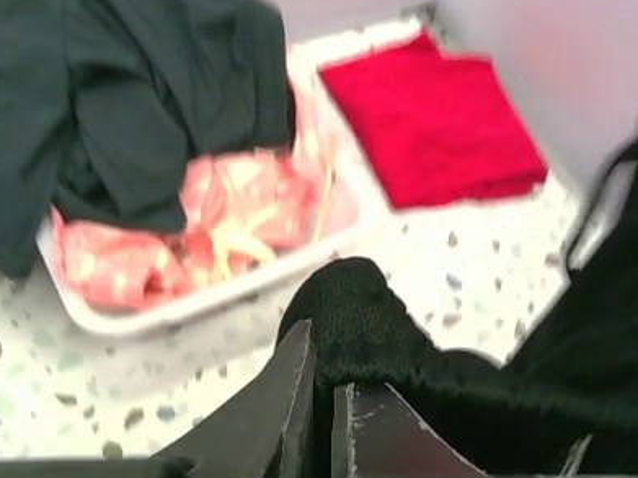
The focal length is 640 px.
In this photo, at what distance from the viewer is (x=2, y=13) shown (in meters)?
0.576

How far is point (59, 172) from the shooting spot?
1.763 ft

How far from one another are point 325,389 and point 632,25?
27.59 inches

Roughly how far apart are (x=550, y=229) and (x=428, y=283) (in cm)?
17.4

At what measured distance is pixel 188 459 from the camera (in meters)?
0.074

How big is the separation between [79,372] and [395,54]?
1.734 ft

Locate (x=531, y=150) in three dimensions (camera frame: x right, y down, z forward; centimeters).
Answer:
(25.5, -10.6, 74.7)

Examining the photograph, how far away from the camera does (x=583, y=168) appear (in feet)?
2.577

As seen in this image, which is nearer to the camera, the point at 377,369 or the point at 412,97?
the point at 377,369

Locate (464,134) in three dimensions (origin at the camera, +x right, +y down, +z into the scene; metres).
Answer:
(0.171, -0.123, 0.737)

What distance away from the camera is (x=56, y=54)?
557 mm

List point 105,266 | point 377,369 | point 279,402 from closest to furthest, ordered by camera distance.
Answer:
point 279,402, point 377,369, point 105,266

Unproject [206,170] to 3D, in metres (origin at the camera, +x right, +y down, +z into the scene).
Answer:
(-0.102, -0.063, 0.590)

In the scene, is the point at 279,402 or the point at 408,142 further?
the point at 408,142

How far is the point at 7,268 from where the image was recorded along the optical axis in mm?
500

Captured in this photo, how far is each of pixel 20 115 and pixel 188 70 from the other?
146 mm

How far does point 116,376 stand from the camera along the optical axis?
1.821ft

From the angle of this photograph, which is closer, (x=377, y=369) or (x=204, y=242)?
(x=377, y=369)

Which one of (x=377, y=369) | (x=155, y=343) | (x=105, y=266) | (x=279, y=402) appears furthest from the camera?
(x=155, y=343)

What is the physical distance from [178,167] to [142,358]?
16.9cm

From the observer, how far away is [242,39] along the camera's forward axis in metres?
0.600

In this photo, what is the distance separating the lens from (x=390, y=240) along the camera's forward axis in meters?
0.671

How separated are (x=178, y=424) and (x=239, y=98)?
298mm
